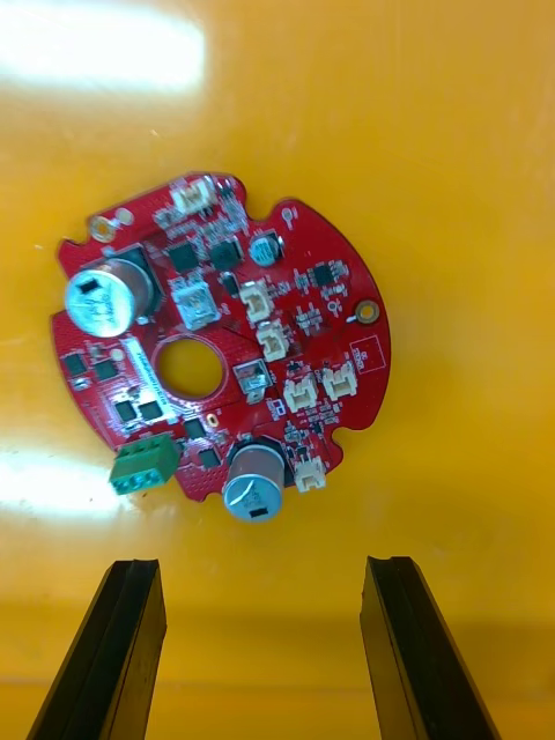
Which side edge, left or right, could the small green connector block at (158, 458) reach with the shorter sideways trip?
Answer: left
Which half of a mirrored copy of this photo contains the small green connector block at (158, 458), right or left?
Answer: right
